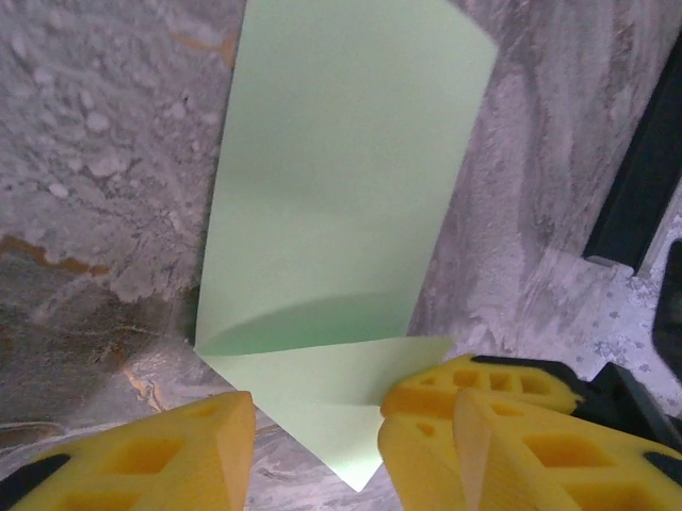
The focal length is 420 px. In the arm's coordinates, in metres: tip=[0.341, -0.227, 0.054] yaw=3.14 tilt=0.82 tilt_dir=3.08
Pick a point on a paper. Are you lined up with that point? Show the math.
Paper: at (356, 95)
Spot straight below the gripper: (250, 337)
Offset right in the image ≈ 0.041 m
Offset up in the image ≈ 0.060 m
Image right, in the arm's axes = (cos(yaw), sin(yaw)) = (cos(3.14), sin(3.14)) = (-1.000, 0.002)
Image up, in the arm's axes = (-sin(yaw), cos(yaw)) = (-0.002, -1.000)
Move = offset right × image right + offset up × image up = 0.041 × (-1.000, 0.002) + 0.060 × (-0.002, -1.000) = (-0.041, -0.060) m
New position = tip + move = (0.341, -0.227) + (-0.041, -0.060) = (0.300, -0.287) m
Length of the move = √((-0.041)² + (-0.060)²) = 0.073 m
Lined up (within 0.02 m)? 0.073 ≥ 0.02, so no
